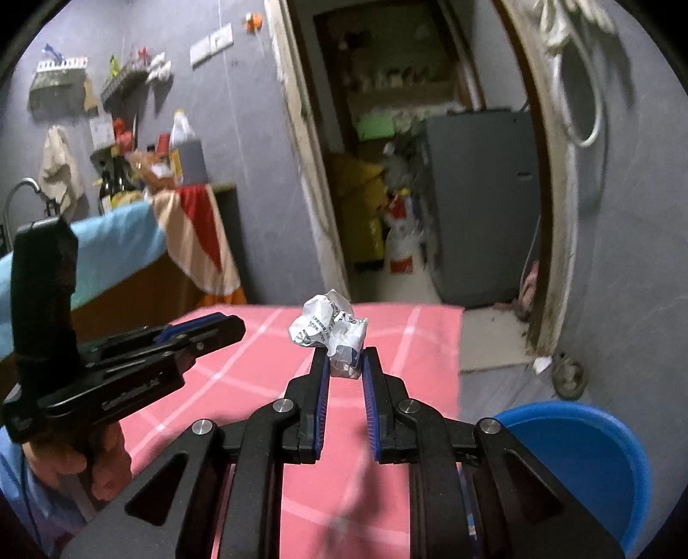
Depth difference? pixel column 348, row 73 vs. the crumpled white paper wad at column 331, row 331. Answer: 52.5 in
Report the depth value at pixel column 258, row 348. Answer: 13.0 in
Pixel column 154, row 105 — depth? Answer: 23.9 in
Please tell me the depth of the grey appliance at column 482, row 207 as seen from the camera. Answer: 35.3 in
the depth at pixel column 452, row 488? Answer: 1.7 in
